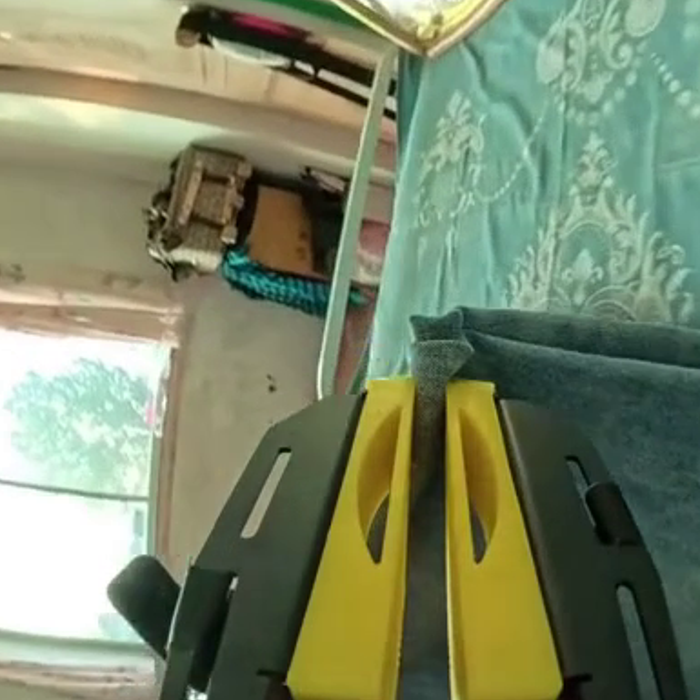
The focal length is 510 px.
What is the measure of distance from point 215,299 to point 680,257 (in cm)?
315.6

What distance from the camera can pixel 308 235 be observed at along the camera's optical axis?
2.765 m

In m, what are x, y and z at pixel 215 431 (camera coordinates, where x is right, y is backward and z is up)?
(-0.926, -3.411, -0.543)

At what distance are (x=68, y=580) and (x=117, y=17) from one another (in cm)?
385.1

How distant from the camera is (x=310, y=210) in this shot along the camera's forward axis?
2773 mm

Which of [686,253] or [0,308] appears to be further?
[0,308]

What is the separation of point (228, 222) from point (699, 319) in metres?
2.377

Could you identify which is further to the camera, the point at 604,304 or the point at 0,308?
the point at 0,308

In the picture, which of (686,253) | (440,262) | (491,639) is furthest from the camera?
(440,262)

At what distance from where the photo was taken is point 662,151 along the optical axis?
43.9 cm

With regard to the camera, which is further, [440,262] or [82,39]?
[82,39]

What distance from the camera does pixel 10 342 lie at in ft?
10.434

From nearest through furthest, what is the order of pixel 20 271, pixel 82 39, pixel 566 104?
pixel 566 104
pixel 82 39
pixel 20 271

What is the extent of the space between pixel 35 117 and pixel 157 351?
167.6cm

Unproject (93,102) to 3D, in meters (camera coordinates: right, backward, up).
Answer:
(-1.178, -2.040, 1.117)

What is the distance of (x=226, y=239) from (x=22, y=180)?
1701 mm

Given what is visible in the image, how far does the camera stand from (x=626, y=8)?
0.499 meters

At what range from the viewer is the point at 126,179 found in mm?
3081

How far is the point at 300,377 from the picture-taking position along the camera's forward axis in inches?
138.10

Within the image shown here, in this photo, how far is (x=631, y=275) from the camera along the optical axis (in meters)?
0.466

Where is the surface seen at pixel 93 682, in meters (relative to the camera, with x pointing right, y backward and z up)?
(-2.098, -3.223, -2.513)

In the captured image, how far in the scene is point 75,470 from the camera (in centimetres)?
342.2

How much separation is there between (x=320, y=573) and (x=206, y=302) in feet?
11.102
